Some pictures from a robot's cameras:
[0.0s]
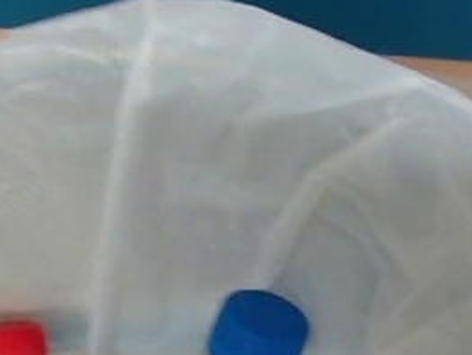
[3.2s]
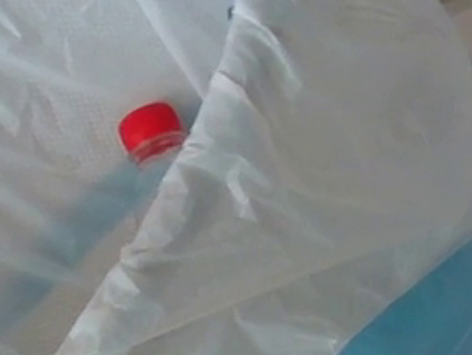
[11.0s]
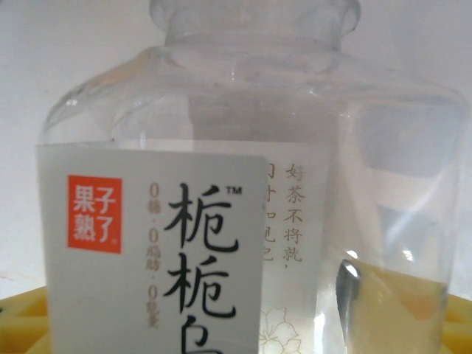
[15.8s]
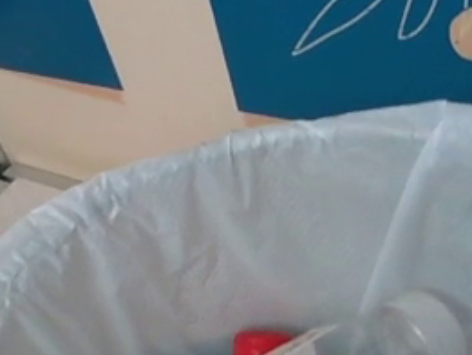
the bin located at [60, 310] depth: 11 inches.
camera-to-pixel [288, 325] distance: 14 inches.
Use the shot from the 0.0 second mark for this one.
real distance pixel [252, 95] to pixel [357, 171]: 1 inch.
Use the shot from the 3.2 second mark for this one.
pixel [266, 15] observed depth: 6 inches.
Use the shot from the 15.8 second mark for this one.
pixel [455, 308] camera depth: 12 inches.
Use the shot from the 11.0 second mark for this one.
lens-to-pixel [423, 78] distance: 4 inches.
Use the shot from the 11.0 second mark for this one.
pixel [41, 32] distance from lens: 4 inches.
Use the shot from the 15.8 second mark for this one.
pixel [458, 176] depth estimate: 11 inches.
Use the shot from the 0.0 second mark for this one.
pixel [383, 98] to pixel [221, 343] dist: 4 inches.
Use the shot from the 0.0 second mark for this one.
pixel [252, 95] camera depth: 7 inches.
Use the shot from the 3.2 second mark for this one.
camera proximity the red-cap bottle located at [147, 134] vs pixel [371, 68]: Pixel [371, 68].
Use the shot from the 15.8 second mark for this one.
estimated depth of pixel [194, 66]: 23 inches.
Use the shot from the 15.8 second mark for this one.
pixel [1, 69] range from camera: 29 inches.
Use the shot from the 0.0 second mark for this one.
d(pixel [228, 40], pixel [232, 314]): 4 inches.
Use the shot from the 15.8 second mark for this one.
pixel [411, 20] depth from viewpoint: 18 inches.
